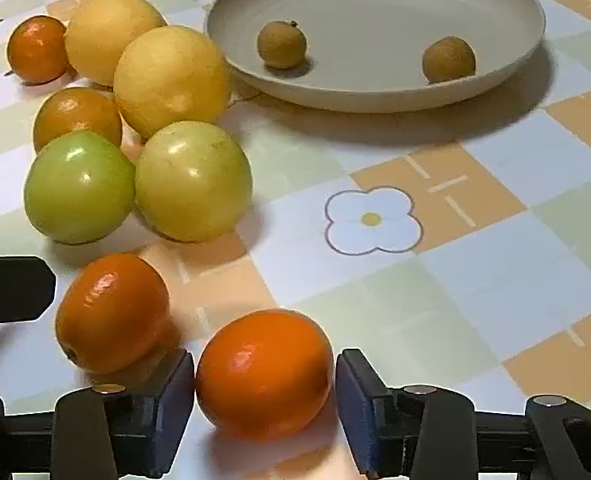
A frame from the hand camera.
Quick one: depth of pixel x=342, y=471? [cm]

The depth is 16.8 cm.

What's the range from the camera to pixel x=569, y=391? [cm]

Roughly 17.5 cm from the viewpoint.

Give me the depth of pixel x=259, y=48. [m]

0.314 m or so.

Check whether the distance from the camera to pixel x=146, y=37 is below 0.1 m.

no

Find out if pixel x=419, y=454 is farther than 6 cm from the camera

yes

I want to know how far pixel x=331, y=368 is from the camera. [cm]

Maybe 14.9 cm.

